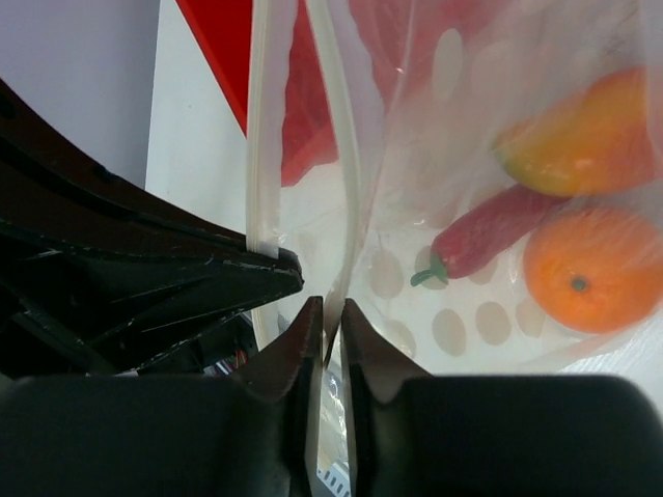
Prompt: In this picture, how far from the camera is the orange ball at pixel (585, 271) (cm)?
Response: about 24.9 cm

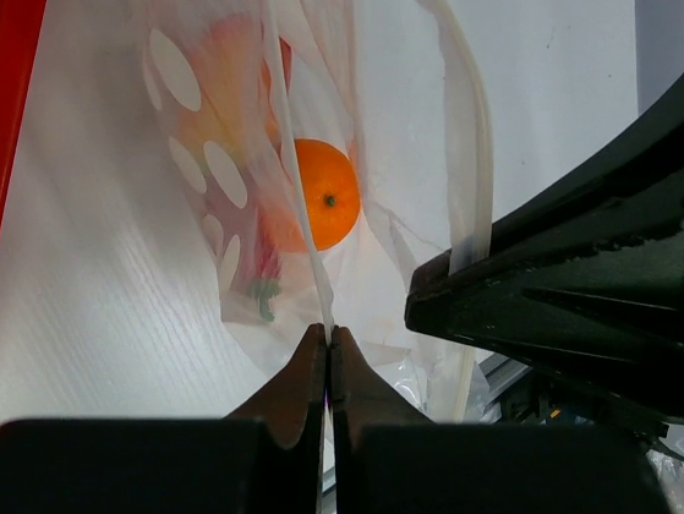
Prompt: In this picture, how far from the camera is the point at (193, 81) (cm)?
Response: about 30.1 cm

